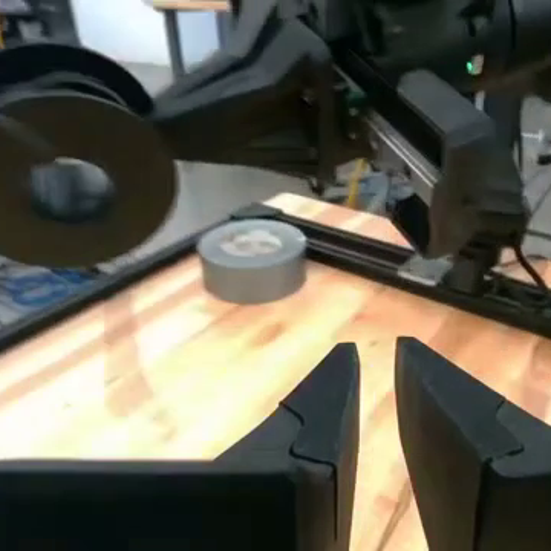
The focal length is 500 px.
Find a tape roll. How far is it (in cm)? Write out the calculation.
Position in the image: (251, 251)
Edge pixels: (202, 262), (303, 262)
Size in the image = 303 - 202 = 101 px
Real size ~ 12.8 cm
Depth = focal length * real size / size in the image = 500 * 12.8 / 101 = 63.4 cm
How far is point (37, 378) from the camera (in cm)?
50.5
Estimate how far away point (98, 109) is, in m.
0.15
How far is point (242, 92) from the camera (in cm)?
17.6
